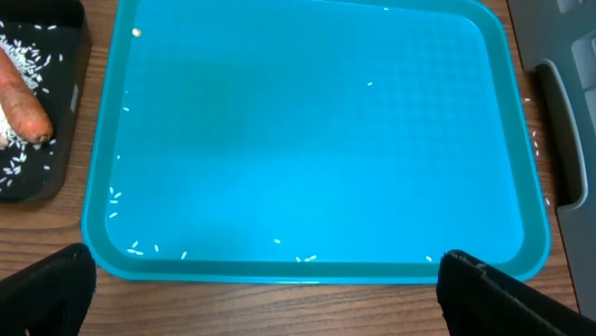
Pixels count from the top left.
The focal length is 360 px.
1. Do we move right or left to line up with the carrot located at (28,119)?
left
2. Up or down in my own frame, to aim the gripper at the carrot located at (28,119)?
down
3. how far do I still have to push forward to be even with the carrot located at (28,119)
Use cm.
19.9 cm
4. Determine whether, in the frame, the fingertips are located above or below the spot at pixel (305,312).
above
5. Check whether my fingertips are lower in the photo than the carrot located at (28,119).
yes
